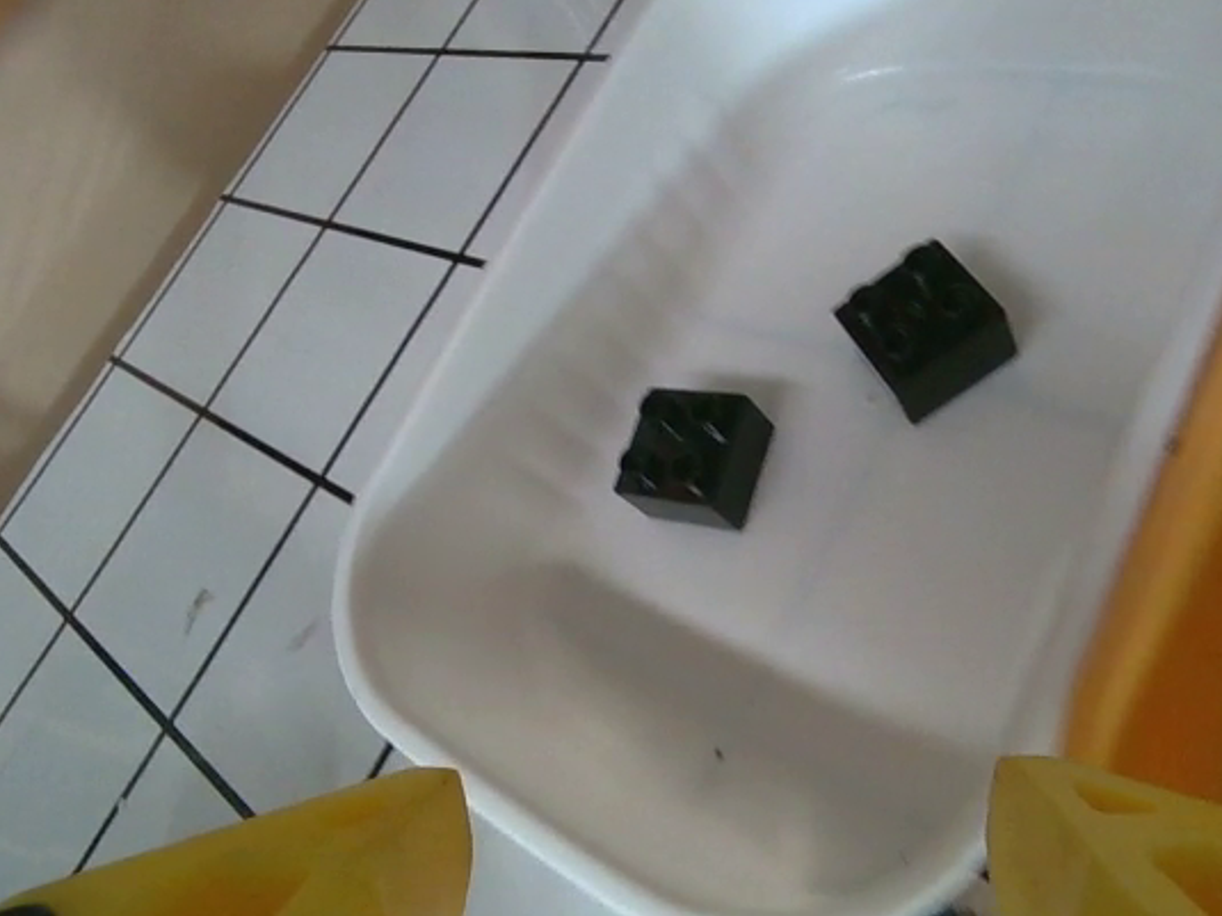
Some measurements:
how wide the small black cube at (928, 330) is? Roughly is fine. Reply in plain English. -> I'd estimate 31 mm.
Camera distance of the small black cube at (928, 330)? Roughly is fine. Reply in plain English. -> Depth: 214 mm.
